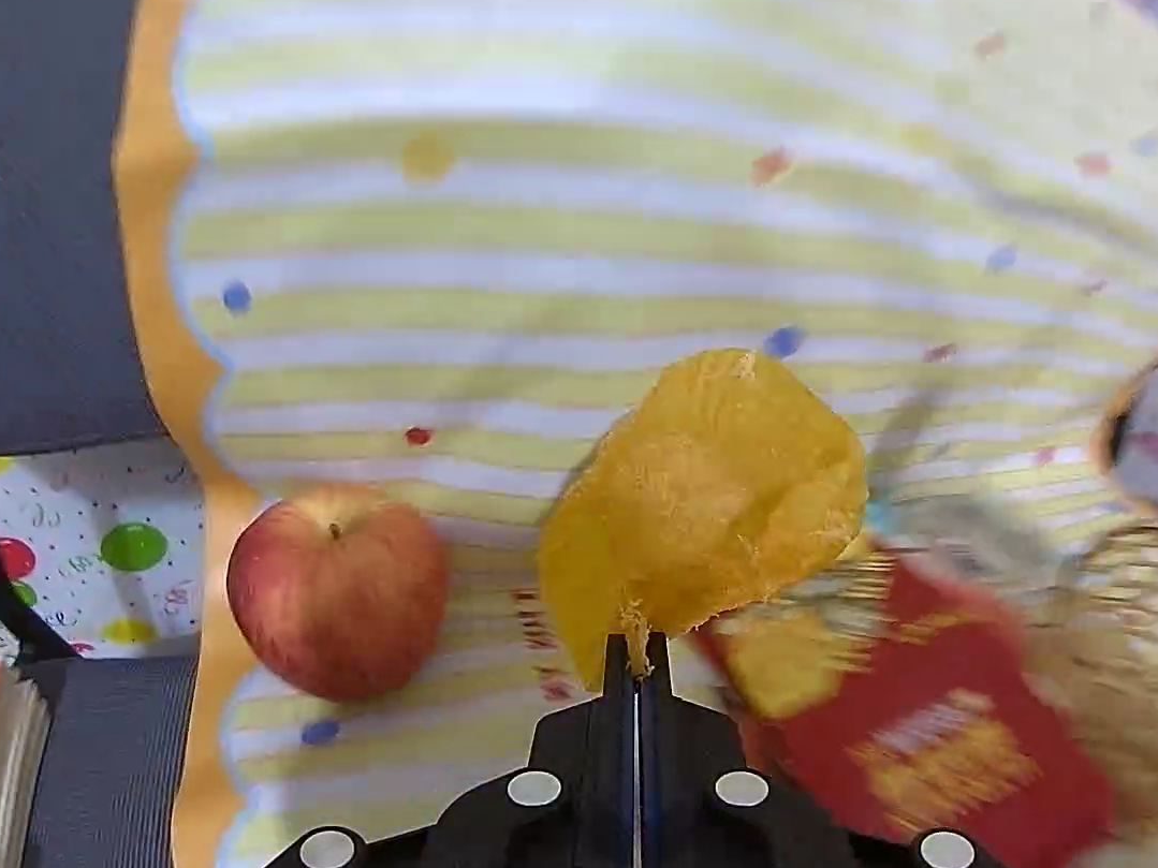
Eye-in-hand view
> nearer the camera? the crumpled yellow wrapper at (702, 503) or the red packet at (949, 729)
The crumpled yellow wrapper.
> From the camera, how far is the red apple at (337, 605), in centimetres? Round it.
Roughly 19 centimetres.
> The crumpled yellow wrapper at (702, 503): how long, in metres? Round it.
Roughly 0.07 metres.
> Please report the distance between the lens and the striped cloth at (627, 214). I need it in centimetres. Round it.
Roughly 19 centimetres.
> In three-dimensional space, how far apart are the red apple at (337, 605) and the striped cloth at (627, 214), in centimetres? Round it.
Roughly 15 centimetres.
